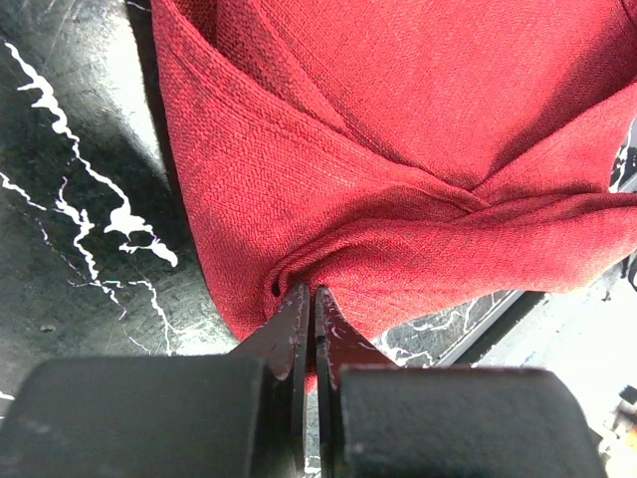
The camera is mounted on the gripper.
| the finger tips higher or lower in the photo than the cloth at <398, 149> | Lower. |
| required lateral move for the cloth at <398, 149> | Right. |
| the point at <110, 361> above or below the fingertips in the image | Below. |
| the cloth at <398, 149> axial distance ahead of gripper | 46mm. |
